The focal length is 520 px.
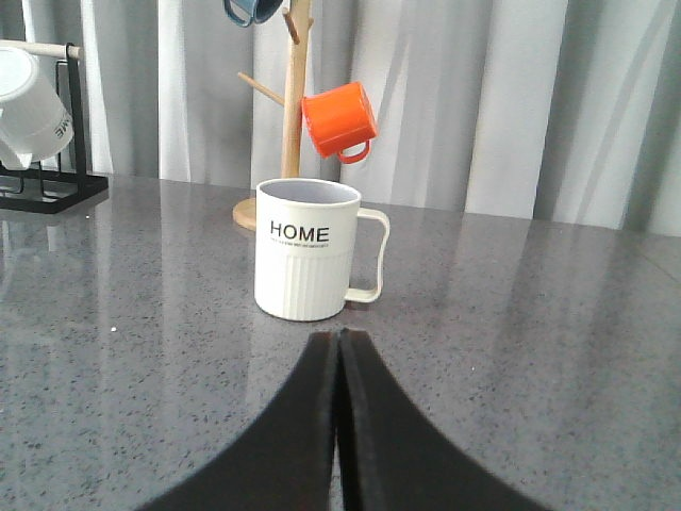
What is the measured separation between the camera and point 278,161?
30.03 inches

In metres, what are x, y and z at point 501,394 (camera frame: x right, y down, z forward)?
(0.108, 0.099, 0.345)

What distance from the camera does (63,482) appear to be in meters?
0.250

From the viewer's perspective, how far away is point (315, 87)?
723 millimetres

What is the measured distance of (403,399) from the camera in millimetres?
85

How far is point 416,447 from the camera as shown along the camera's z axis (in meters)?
0.071

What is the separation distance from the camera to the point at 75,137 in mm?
630

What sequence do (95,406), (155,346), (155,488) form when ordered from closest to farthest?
(155,488)
(95,406)
(155,346)

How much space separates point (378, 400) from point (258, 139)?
714 millimetres

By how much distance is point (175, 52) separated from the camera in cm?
71.7

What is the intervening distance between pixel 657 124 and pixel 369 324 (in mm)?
548

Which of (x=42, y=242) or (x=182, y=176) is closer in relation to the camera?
(x=42, y=242)

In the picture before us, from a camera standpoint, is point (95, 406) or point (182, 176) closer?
point (95, 406)

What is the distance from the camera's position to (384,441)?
72 mm

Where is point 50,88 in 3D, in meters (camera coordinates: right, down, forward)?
(-0.313, -0.168, 0.578)

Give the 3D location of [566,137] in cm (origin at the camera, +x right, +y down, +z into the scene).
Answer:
(31.3, -14.3, 71.8)

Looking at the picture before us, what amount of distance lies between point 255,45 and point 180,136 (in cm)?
16.8

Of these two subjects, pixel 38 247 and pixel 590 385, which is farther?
pixel 38 247

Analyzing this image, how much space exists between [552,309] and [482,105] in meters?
0.335

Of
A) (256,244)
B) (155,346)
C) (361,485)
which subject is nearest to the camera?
(361,485)

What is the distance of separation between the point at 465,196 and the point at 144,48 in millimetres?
511

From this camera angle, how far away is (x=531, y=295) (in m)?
0.502

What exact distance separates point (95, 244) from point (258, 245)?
0.212 metres
